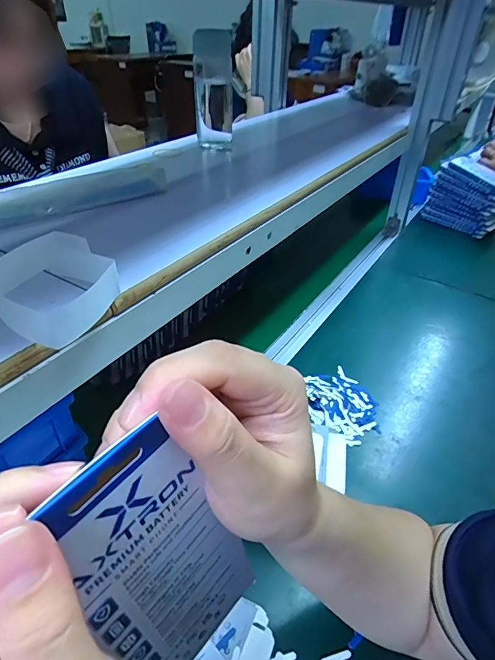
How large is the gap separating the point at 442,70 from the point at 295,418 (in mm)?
895

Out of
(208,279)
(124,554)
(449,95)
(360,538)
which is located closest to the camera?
(124,554)

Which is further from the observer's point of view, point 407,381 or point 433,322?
point 433,322

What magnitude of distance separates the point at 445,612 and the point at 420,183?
1.04 m

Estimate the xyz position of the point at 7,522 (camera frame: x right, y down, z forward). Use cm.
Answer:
(-6.5, 5.2, 11.0)

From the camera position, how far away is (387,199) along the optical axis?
3.225ft

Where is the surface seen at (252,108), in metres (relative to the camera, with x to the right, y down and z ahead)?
(0.016, -0.783, 1.446)

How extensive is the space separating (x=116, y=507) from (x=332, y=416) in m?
0.42

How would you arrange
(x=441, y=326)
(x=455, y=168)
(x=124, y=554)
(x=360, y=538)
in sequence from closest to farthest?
(x=124, y=554) → (x=360, y=538) → (x=441, y=326) → (x=455, y=168)

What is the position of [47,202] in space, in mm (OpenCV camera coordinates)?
(-221, -141, 451)

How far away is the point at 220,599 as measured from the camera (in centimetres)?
20.5

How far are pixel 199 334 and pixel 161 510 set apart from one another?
3.276 feet

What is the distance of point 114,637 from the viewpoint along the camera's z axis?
0.15m

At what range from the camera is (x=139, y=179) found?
500 mm

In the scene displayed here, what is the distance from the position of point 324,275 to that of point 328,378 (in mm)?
555

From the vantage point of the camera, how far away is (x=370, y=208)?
40.93 inches

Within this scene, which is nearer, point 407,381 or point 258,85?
point 407,381

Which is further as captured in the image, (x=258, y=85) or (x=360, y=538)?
(x=258, y=85)

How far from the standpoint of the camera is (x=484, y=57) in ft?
4.44

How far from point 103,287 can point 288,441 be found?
0.642ft

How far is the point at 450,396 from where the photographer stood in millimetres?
566

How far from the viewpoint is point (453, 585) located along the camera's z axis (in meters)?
0.27

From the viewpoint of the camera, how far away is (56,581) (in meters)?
0.11
